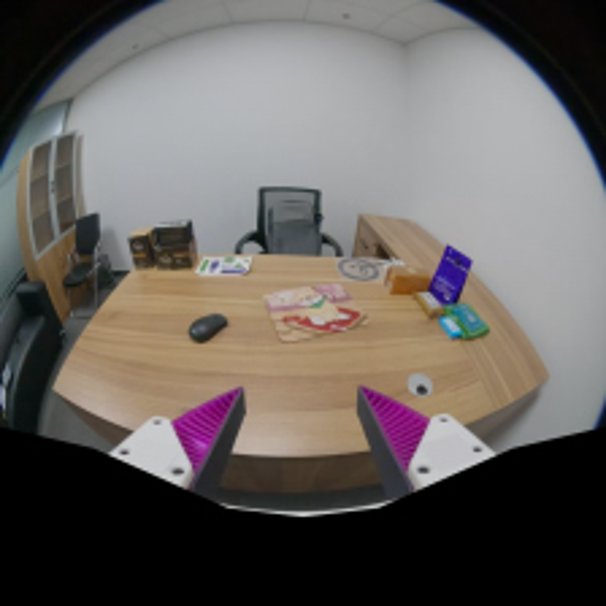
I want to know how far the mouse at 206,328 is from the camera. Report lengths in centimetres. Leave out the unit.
52.8
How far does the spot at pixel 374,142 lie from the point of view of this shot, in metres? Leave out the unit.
1.545
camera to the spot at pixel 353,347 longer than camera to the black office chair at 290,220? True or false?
false
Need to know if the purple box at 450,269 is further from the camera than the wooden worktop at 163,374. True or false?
true
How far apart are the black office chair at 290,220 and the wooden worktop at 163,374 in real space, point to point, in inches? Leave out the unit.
47.5
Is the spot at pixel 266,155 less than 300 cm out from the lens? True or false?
true
